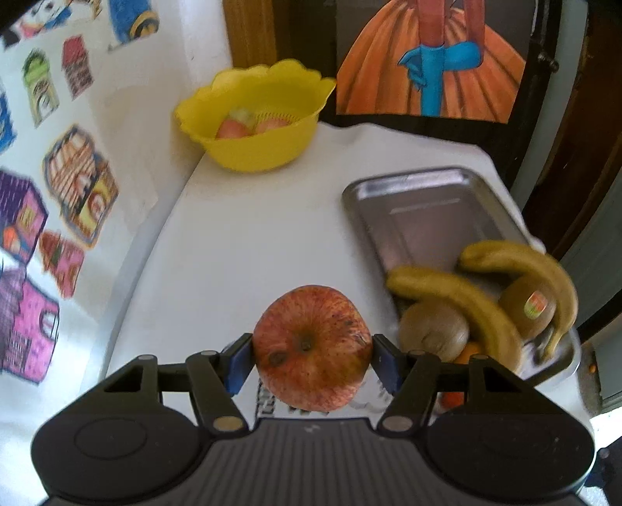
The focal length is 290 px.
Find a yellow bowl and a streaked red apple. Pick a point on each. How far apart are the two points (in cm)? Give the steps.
Yellow bowl: pixel (286, 90), depth ~ 39.5 cm
Streaked red apple: pixel (311, 339), depth ~ 12.3 cm
Gap across the image ~ 32.0 cm
Depth gap = 39.5 - 12.3 = 27.2 cm
Straight-line distance = sqrt(gap across the image**2 + depth gap**2) = sqrt(32.0**2 + 27.2**2) = 42.0 cm
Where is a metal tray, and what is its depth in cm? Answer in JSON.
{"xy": [422, 216], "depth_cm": 32.3}
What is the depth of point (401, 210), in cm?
33.1
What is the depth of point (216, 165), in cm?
41.1
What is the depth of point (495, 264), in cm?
24.9
